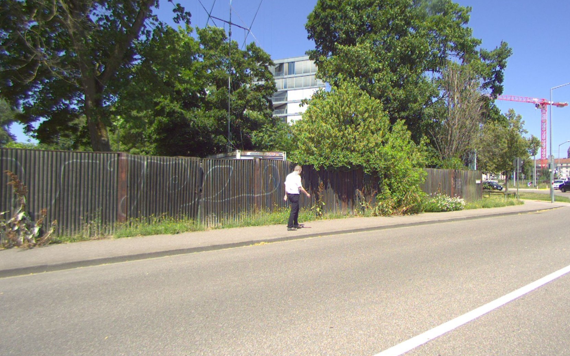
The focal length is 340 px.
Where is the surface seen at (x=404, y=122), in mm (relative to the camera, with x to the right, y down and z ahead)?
(7381, -3295, 20514)

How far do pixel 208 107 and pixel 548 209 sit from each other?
29026 mm

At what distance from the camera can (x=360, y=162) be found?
13455mm

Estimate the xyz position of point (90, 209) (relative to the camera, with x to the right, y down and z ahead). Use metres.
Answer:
(-4.73, 0.75, 8.45)

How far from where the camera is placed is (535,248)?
7209mm

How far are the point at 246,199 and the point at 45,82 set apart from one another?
10800 millimetres

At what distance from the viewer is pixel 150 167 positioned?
923 cm

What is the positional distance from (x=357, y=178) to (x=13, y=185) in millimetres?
10910

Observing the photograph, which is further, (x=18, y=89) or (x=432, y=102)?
(x=432, y=102)

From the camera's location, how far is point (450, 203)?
16.0m

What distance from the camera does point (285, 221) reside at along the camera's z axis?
31.7ft

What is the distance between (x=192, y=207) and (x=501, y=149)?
3793 cm

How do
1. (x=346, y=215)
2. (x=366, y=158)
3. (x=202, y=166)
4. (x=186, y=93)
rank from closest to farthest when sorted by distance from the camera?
1. (x=202, y=166)
2. (x=346, y=215)
3. (x=366, y=158)
4. (x=186, y=93)

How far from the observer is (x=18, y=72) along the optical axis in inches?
575

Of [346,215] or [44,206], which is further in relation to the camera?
[346,215]

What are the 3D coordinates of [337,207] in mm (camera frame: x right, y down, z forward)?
(2105, 1116, 13284)

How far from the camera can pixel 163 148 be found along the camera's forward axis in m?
31.0

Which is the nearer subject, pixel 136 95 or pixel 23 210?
pixel 23 210

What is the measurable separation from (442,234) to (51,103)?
18208 millimetres

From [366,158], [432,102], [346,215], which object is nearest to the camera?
[346,215]

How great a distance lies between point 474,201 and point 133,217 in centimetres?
1674

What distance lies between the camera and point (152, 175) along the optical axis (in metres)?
9.26

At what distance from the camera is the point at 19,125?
54.6ft
